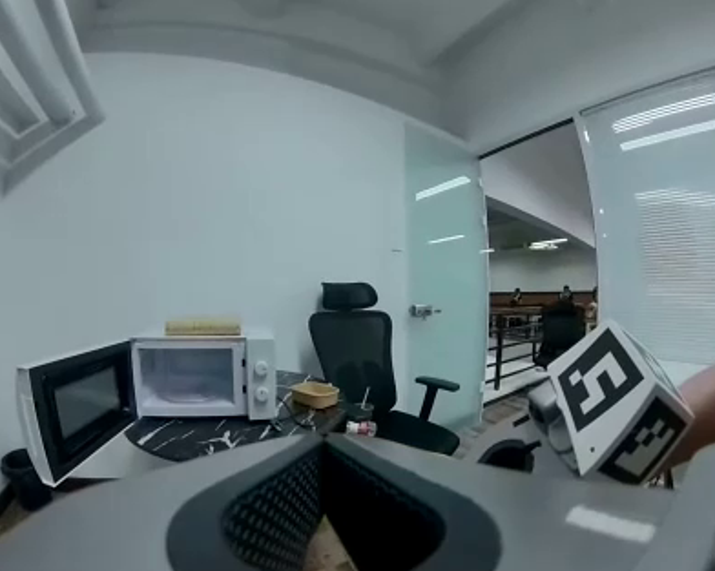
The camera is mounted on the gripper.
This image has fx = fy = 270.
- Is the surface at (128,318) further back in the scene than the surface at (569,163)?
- no
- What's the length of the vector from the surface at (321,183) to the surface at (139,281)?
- around 3.7 ft
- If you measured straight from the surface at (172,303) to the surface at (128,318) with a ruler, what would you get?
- around 0.7 ft
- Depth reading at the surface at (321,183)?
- around 5.2 ft
